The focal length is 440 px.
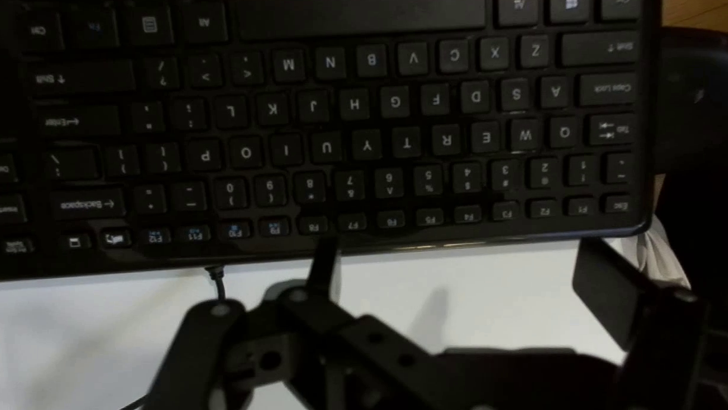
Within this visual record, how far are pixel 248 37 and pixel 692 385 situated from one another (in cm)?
19.6

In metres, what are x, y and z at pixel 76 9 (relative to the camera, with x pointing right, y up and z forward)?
(-0.126, 0.085, 0.194)

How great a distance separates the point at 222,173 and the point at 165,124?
0.033 metres

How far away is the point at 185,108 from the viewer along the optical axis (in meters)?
0.203

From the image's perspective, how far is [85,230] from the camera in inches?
8.43

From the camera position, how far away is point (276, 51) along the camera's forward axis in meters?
0.199

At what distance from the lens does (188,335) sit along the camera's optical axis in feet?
0.323

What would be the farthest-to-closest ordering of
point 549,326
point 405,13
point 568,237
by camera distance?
point 549,326 > point 568,237 > point 405,13

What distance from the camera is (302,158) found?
0.685ft

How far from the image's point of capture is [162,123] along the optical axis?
204 mm

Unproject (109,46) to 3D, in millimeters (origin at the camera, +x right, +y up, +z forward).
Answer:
(-113, 71, 197)

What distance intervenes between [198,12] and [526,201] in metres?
0.176

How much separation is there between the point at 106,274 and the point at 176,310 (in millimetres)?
45

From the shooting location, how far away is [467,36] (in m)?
0.201

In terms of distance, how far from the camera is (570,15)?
19.8cm

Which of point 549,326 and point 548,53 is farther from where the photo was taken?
point 549,326

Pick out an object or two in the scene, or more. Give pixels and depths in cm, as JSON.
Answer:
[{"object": "keyboard", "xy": [382, 119], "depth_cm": 20.7}]

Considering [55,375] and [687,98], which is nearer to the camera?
[55,375]
